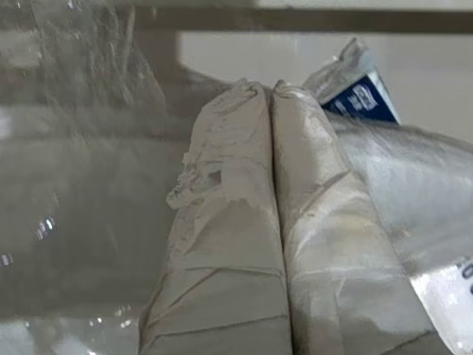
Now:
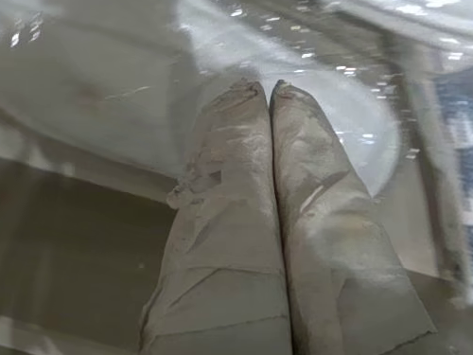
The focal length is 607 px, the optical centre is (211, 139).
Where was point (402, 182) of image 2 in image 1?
hidden
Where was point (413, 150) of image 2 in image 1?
hidden
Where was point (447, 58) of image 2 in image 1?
hidden
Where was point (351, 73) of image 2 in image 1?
hidden
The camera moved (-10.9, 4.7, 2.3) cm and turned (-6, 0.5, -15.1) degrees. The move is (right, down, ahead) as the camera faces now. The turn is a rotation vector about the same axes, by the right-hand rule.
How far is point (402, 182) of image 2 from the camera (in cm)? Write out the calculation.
In image 1: hidden, so can't triangulate
Depth ≈ 36.0 cm
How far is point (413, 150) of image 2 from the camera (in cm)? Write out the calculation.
In image 1: hidden, so can't triangulate
Depth ≈ 35.5 cm
